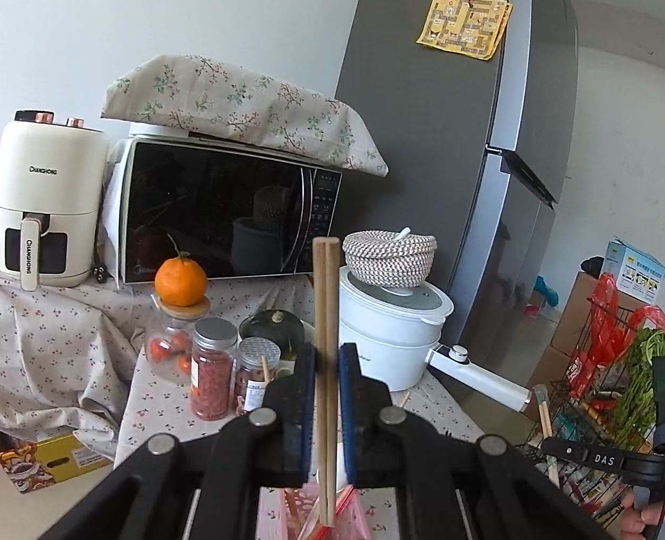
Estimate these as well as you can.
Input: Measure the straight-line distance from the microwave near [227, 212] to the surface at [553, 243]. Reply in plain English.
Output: Straight line: 2786 millimeters.
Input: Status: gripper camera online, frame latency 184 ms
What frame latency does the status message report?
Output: 184 ms
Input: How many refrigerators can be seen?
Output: One
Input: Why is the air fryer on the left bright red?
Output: The air fryer on the left is actually white or cream, not red.
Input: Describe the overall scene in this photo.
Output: A gripper holds a pair of wooden chopsticks over a pink container in a home kitchen area. Behind it, a table with a floral cloth holds jars, an orange fruit, a white electric pot, a microwave and an air fryer. A tall grey fridge stands to the right, near a rack with red plastic bags and leafy greens.
